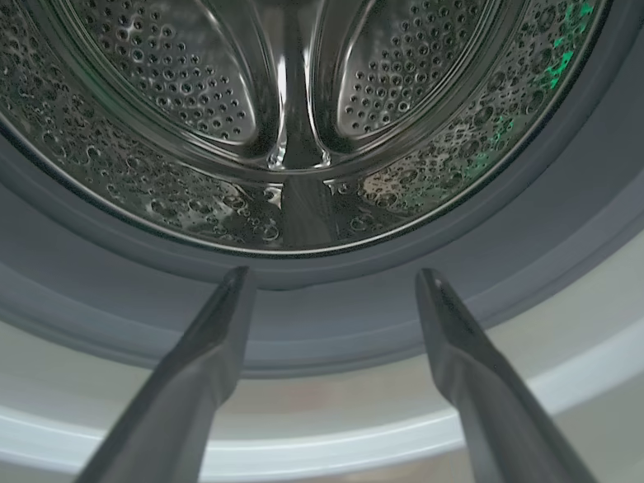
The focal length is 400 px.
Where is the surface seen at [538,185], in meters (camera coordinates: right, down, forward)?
(0.100, -0.026, 0.179)

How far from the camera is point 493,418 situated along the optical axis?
0.209ft

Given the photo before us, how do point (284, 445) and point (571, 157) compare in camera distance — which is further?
point (284, 445)

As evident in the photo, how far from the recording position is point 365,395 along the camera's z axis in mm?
233

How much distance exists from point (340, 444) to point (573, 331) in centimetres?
14.5

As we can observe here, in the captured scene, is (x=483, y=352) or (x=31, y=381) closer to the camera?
(x=483, y=352)

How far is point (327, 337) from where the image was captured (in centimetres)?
19.9

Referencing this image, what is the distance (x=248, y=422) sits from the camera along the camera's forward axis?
0.230 metres

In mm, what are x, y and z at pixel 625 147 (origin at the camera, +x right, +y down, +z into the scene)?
(117, -36, 147)

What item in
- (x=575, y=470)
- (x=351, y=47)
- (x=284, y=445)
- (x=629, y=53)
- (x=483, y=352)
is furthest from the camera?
(x=351, y=47)

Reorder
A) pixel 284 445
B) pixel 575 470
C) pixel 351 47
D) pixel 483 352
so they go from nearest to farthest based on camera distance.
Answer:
pixel 575 470, pixel 483 352, pixel 284 445, pixel 351 47

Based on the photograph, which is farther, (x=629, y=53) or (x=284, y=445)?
(x=284, y=445)

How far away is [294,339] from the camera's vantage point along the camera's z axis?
0.202 metres

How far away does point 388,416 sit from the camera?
239mm

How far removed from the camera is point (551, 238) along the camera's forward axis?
16.6cm

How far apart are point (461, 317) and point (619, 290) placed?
155 millimetres

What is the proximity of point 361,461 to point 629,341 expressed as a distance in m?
0.164

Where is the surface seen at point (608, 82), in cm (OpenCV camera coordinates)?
(11.6, -6.4, 15.4)

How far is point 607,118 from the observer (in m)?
0.153

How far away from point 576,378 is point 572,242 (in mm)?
96

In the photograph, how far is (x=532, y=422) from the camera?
0.197 feet

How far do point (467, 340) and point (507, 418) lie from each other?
1.7 cm
